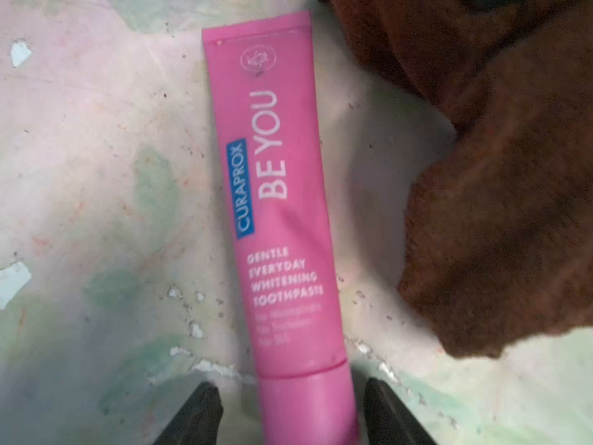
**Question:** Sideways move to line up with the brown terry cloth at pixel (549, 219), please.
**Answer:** right: 5.7 centimetres

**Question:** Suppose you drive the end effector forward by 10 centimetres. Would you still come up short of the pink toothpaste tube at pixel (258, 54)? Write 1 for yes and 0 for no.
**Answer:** 0

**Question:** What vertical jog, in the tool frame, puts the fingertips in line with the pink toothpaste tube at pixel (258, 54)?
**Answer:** up: 9.6 centimetres

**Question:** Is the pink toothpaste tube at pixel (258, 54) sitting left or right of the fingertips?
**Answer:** left

